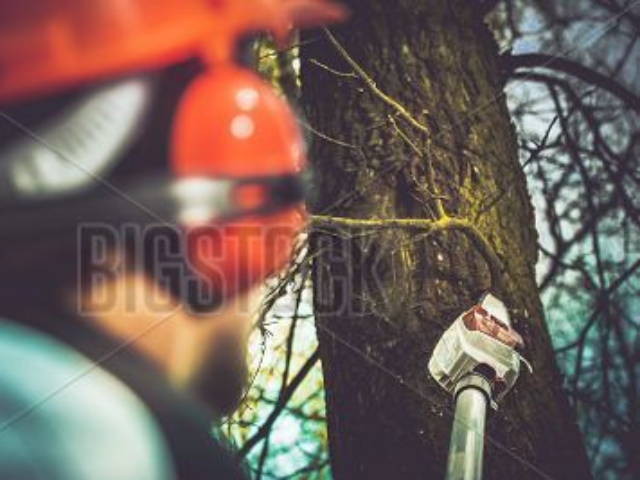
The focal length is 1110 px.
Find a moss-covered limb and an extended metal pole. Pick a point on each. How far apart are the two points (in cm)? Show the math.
Moss-covered limb: at (374, 85), depth ≈ 195.6 cm
Extended metal pole: at (464, 461), depth ≈ 168.3 cm
Gap in the image plane ≈ 62.9 cm
Depth gap = 195.6 − 168.3 = 27.3 cm
Total distance = √(gap in the image plane² + depth gap²) = √(62.9² + 27.3²) = 68.6 cm
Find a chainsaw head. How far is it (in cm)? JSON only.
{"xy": [479, 349], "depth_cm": 178.8}
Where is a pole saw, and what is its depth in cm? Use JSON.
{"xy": [473, 392], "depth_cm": 176.1}
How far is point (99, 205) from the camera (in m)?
1.447
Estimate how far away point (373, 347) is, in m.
1.911
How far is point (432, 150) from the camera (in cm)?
194.2
